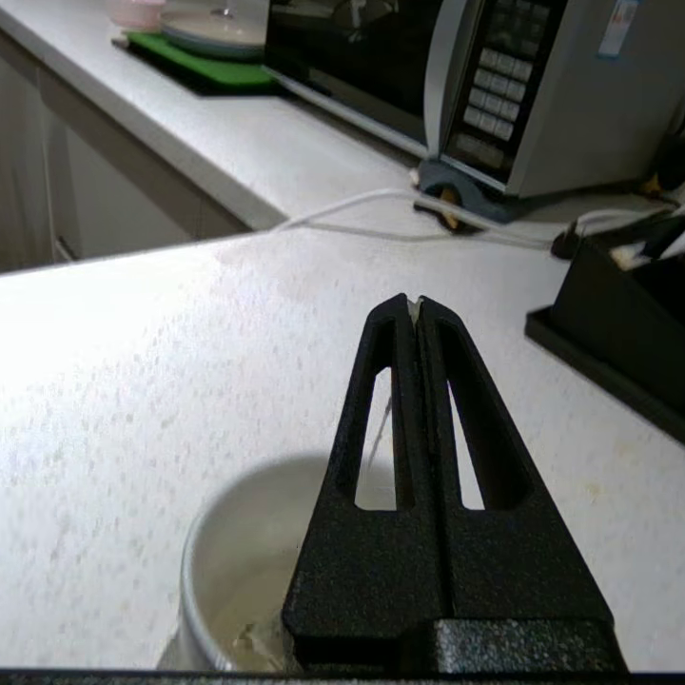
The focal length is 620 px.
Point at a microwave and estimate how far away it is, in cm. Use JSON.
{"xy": [521, 88], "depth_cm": 61.6}
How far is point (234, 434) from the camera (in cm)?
34.6
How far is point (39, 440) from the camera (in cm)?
31.5
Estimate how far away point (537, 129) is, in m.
0.628
